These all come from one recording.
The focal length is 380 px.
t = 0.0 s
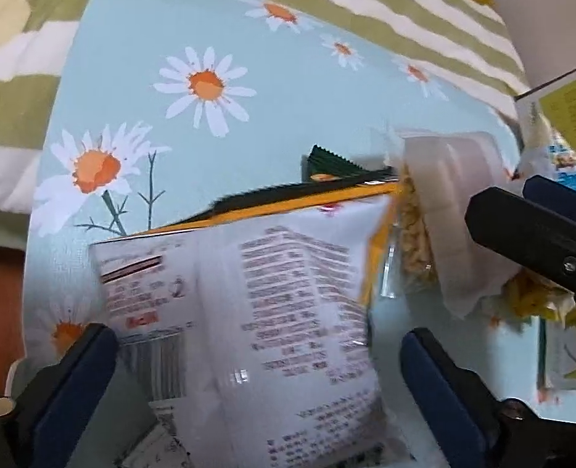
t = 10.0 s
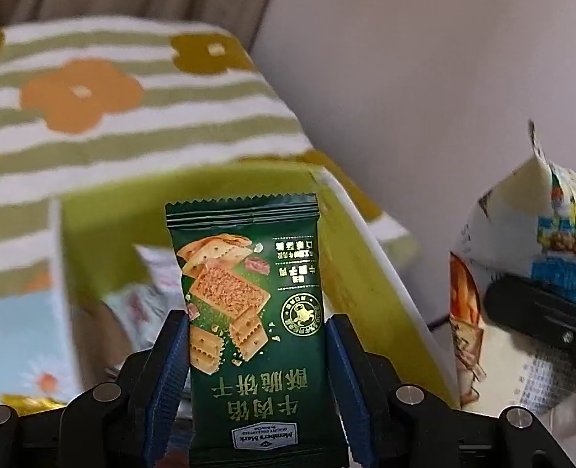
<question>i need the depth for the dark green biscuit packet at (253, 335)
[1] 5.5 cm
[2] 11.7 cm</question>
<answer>[2]</answer>
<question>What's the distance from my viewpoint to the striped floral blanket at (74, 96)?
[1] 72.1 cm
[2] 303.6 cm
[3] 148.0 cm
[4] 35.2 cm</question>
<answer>[1]</answer>
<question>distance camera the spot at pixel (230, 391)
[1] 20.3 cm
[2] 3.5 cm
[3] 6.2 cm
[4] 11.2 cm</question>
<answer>[4]</answer>
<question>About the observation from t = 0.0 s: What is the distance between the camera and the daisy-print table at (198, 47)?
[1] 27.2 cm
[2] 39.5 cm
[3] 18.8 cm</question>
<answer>[3]</answer>
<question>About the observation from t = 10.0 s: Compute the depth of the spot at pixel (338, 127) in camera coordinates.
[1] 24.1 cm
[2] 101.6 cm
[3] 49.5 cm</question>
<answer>[2]</answer>
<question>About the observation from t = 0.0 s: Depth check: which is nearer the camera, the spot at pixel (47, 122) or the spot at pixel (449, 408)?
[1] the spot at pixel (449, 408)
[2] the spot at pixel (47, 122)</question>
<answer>[1]</answer>
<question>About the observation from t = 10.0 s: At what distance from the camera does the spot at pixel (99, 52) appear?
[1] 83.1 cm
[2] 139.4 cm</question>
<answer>[1]</answer>
